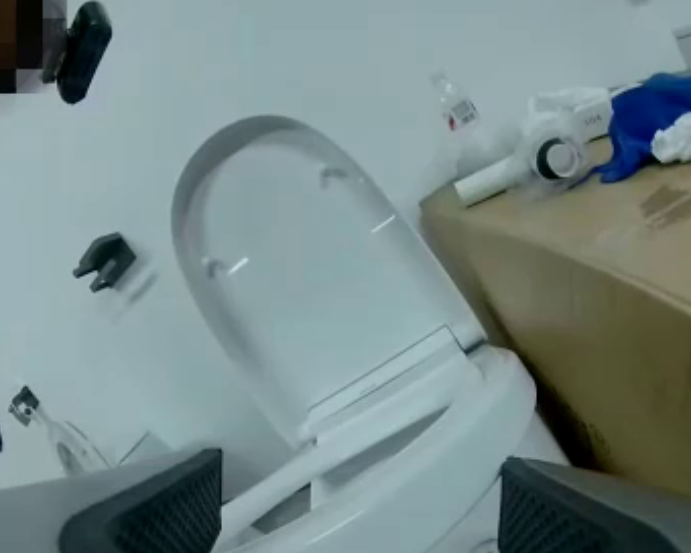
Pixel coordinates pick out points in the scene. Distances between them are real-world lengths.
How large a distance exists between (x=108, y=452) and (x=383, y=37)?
1.330 m

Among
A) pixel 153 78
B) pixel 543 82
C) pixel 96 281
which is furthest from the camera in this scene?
pixel 96 281

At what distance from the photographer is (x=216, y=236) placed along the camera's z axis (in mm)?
527

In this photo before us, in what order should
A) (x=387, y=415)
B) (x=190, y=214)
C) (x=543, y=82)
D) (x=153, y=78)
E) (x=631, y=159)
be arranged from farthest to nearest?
(x=153, y=78)
(x=543, y=82)
(x=190, y=214)
(x=387, y=415)
(x=631, y=159)

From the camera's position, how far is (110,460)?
690mm

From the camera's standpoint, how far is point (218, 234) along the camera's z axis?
526 millimetres

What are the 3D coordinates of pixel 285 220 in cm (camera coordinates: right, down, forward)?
(-10.0, -9.4, 51.2)

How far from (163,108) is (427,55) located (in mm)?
660

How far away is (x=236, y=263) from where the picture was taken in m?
0.527

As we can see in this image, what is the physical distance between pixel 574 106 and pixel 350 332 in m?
0.520

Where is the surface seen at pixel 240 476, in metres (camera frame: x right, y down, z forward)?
(-0.433, 0.792, 1.048)

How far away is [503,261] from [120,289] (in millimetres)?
1037

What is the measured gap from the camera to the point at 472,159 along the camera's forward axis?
439 millimetres

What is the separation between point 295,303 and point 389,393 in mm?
219

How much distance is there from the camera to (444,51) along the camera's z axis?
61.4cm

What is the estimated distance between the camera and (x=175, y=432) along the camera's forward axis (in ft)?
3.302

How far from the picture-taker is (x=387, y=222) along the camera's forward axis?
48.1 centimetres

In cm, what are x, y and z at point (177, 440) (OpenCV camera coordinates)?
(-66.5, 62.1, 101.7)

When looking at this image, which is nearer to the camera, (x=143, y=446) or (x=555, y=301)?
(x=555, y=301)

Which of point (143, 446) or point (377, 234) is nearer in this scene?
point (377, 234)

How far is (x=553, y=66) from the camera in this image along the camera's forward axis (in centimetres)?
58.9

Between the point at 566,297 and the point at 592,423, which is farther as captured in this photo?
the point at 592,423

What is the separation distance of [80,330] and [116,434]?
1.633ft
